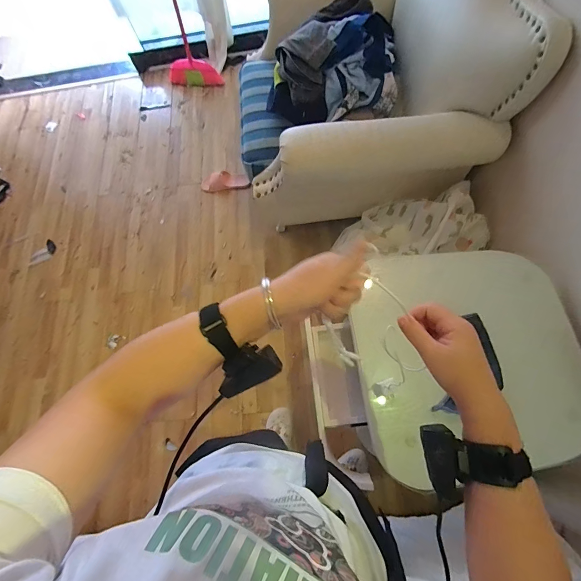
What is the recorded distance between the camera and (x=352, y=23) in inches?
42.32

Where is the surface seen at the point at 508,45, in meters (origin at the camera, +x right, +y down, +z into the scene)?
(0.556, -0.626, 0.843)

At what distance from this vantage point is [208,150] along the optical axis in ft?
6.16

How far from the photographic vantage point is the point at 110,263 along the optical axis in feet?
5.51

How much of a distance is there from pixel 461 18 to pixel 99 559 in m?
1.38

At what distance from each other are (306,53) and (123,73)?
1.60m

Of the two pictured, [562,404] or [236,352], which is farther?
[562,404]

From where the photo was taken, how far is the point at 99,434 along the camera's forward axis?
11.76 inches

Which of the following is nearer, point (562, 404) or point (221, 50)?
point (562, 404)

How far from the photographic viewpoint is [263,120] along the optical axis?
1.30 metres

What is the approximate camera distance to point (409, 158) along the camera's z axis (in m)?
1.18

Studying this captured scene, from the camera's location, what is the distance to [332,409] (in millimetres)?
1001

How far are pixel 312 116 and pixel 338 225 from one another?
0.51 metres

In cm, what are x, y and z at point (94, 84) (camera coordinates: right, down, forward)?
(-123.8, -129.8, 208.3)

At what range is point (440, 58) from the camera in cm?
108.3

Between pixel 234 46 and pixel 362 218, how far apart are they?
4.687ft

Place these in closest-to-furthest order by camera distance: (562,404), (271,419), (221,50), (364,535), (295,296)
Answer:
(295,296), (364,535), (562,404), (271,419), (221,50)

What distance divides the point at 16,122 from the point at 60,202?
60.9cm

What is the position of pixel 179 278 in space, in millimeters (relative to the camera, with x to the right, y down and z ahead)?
(-548, -62, 1633)

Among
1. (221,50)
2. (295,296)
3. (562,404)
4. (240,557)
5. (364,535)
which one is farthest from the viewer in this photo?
(221,50)

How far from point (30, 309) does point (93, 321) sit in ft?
1.13

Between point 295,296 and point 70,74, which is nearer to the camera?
point 295,296

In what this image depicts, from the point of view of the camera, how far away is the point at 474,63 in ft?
3.14
